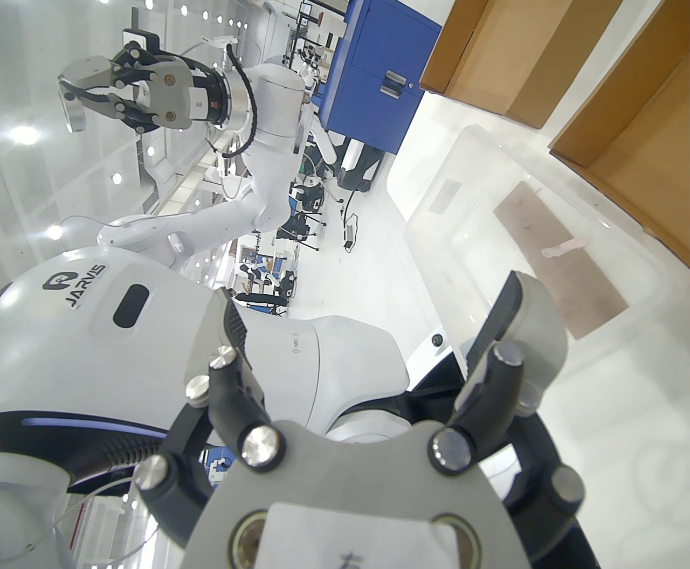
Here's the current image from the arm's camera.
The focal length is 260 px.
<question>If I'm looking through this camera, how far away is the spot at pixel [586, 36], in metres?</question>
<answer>0.278 m</answer>
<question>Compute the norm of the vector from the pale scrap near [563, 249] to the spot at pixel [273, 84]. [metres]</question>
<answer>0.430 m</answer>
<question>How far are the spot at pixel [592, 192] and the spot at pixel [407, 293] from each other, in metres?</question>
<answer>1.317 m</answer>
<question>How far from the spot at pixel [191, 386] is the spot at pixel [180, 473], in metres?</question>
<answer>0.025 m</answer>
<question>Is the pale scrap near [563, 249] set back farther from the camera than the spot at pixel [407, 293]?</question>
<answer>no</answer>
